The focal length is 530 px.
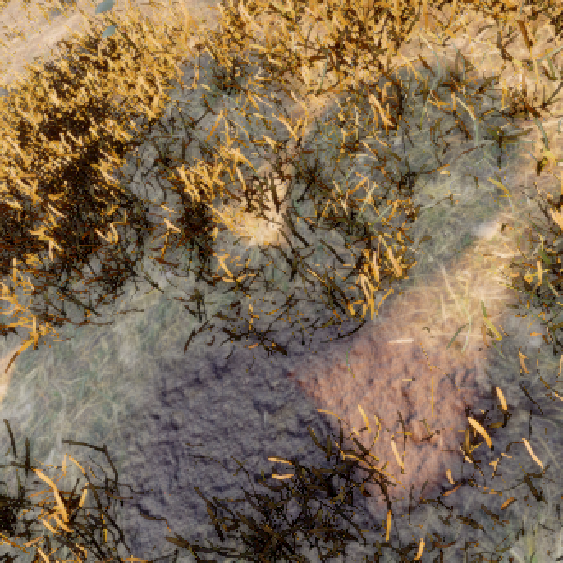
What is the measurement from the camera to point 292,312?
4.64m

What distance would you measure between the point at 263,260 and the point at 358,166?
1.26m

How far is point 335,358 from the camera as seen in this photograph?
170 inches

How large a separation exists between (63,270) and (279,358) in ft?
9.79

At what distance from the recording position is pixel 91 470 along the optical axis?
14.9 feet

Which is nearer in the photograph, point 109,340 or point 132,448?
point 132,448

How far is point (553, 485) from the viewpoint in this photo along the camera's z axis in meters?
3.34

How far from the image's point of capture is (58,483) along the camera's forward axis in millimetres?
5040

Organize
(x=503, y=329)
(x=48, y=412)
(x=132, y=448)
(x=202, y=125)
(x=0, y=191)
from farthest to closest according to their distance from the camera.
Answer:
(x=0, y=191) > (x=202, y=125) > (x=48, y=412) > (x=132, y=448) > (x=503, y=329)

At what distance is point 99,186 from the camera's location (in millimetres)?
6561

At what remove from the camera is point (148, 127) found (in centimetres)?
655

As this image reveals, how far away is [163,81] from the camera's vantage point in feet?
21.9

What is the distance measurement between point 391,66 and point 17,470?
5.22 meters

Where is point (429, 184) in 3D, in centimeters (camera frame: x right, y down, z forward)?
(127, -86, 446)

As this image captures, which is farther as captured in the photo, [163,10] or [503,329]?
[163,10]

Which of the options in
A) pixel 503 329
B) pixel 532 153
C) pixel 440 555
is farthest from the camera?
pixel 532 153

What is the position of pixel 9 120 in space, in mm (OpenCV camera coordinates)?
(-4420, -2634, 8200)

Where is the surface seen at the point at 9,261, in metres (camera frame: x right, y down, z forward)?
(-3.46, -0.29, 6.66)

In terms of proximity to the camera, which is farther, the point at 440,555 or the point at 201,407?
the point at 201,407

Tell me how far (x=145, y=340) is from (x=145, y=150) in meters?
2.52

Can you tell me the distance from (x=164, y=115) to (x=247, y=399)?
3842 mm

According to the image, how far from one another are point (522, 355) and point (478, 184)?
1435 millimetres

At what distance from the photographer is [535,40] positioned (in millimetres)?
4378
